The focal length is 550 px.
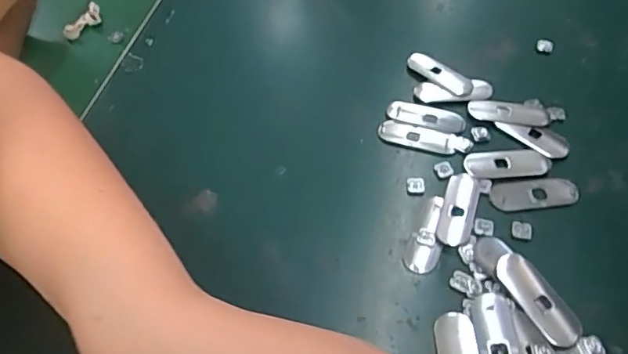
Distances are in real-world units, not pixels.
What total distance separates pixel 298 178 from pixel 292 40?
0.447 feet

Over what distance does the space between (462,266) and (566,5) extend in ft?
0.81

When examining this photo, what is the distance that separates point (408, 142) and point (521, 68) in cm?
10.4

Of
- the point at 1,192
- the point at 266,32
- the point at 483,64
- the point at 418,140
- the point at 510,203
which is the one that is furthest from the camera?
the point at 266,32

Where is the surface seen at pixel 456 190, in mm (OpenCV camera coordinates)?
(82, 8, 321)

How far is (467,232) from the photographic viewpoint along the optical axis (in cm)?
30.6

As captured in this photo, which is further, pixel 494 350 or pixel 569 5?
pixel 569 5

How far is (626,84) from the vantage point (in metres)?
0.36

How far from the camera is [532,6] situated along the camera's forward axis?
42.3 centimetres

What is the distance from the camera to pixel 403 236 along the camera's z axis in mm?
309

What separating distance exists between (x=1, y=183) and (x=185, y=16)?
0.25 metres

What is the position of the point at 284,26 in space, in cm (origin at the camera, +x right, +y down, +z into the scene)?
(-2.3, -11.8, 43.3)

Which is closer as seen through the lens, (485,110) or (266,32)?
(485,110)

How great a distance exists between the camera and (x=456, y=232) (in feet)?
1.00

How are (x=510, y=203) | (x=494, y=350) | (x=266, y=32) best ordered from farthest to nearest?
(x=266, y=32) > (x=510, y=203) > (x=494, y=350)

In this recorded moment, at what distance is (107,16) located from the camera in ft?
5.04

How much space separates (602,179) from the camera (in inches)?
12.83

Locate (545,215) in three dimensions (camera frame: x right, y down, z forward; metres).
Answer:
(0.130, 0.022, 0.312)

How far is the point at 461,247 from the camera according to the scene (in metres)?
0.30

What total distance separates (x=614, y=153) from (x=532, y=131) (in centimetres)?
4.9

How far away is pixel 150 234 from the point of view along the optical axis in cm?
20.8

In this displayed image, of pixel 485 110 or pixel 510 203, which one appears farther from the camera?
pixel 485 110

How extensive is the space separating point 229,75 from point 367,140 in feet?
0.38
